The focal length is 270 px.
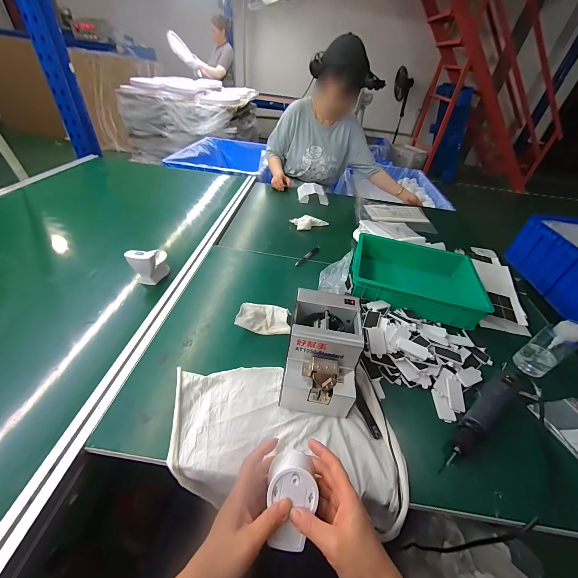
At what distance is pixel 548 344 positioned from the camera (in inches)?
22.28

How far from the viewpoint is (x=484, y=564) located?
61.8 centimetres

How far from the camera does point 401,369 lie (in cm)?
55.4

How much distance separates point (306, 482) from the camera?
33.4 cm

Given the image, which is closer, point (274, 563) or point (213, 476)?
point (213, 476)

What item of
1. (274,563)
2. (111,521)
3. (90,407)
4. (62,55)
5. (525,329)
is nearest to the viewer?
(90,407)

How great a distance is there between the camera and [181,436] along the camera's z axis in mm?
433

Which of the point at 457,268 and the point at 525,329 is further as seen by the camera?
the point at 457,268

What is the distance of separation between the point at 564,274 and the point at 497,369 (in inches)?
64.89

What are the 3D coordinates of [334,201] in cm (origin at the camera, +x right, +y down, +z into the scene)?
(20.1, -39.0, 118.7)

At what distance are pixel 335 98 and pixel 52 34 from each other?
1.448 m

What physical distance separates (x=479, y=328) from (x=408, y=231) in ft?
1.522

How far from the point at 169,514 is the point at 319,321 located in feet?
1.774

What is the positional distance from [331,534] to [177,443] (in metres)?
0.260

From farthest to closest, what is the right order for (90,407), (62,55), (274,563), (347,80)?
(62,55) > (347,80) > (274,563) > (90,407)

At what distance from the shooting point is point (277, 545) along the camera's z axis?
0.318 meters

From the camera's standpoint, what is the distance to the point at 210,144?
172.4 centimetres

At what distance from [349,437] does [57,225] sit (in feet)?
4.204

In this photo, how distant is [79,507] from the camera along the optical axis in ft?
2.386

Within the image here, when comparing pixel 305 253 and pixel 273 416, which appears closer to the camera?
pixel 273 416

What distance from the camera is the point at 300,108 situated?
3.961ft

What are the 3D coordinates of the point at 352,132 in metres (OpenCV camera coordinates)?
(0.304, -0.747, 1.268)

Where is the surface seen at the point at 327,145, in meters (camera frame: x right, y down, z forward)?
(0.189, -0.701, 1.297)
